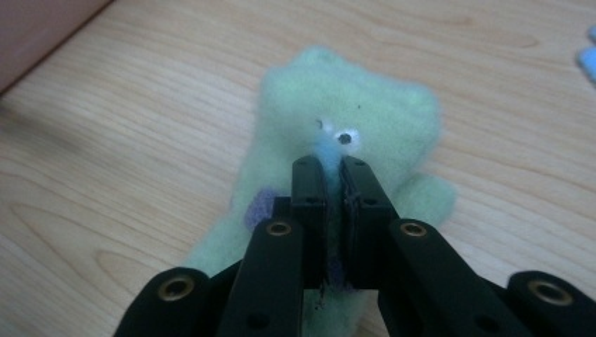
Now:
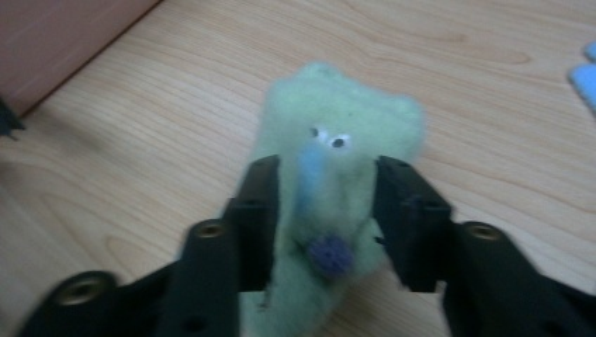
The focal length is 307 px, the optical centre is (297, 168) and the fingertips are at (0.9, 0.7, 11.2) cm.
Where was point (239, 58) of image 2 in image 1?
[233, 43]
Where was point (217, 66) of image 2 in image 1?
[208, 52]
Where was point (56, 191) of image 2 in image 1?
[29, 200]
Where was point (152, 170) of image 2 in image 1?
[144, 171]
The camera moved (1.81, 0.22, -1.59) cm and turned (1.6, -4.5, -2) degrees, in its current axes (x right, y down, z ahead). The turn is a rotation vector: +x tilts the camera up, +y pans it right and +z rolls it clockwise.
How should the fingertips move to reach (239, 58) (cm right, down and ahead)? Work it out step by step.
Match in image 1: (233, 43)
Lens distortion: small
With the camera's turn undone = (233, 43) rotated by (-1.6, 4.5, 2) degrees = (262, 53)
Disparity in x = 262 - 239 = 23 px
Pixels from centre = 262 - 297 = -35 px
Depth = (focal length * move right - pixels from centre * move ahead) / disparity = (307 * 1.81 - (-35) * (-1.59)) / 23 = (555.67 - 55.65) / 23 = 500.02 / 23 = 21.7 cm
Right of the camera = (x - centre x) * depth / focal length = (239 - 297) * 21.7 / 307 = -4.1 cm
Down from the camera = (y - centre y) * depth / focal length = (58 - 168) * 21.7 / 307 = -7.8 cm
From the fingertips = (right, down, depth) - fingertips = (-4.1, -7.8, 21.7) - (0.9, 0.7, 11.2) = (-5.0, -8.5, 10.5) cm
Between the fingers? no
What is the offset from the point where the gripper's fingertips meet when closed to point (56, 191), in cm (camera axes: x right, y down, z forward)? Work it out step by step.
Match in image 1: (29, 200)
Lens distortion: small
With the camera's turn undone = (29, 200) rotated by (-1.6, 4.5, 2) degrees = (67, 198)
Disparity in x = 67 - 56 = 11 px
Pixels from centre = 67 - 297 = -230 px
Depth = (focal length * move right - pixels from centre * move ahead) / disparity = (307 * 1.81 - (-230) * (-1.59)) / 11 = (555.67 - 365.7) / 11 = 189.97 / 11 = 17.3 cm
Right of the camera = (x - centre x) * depth / focal length = (56 - 297) * 17.3 / 307 = -13.6 cm
Down from the camera = (y - centre y) * depth / focal length = (191 - 168) * 17.3 / 307 = 1.3 cm
From the fingertips = (right, down, depth) - fingertips = (-13.6, 1.3, 17.3) - (0.9, 0.7, 11.2) = (-14.5, 0.6, 6.1) cm
Between the fingers? no
